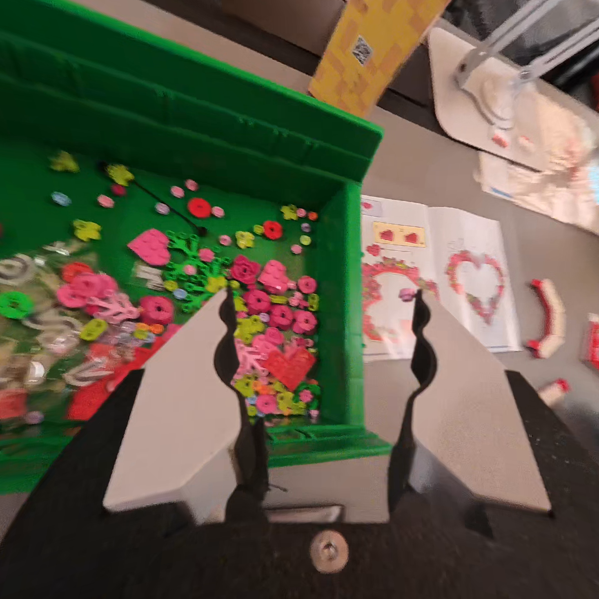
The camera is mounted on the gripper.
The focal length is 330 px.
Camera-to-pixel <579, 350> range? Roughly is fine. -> roughly 43 centimeters
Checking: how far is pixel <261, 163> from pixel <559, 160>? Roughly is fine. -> roughly 52 centimeters
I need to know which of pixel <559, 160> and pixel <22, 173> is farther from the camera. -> pixel <559, 160>
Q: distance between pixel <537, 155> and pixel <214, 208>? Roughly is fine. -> roughly 49 centimeters
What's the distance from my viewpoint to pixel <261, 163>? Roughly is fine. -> roughly 26 centimeters
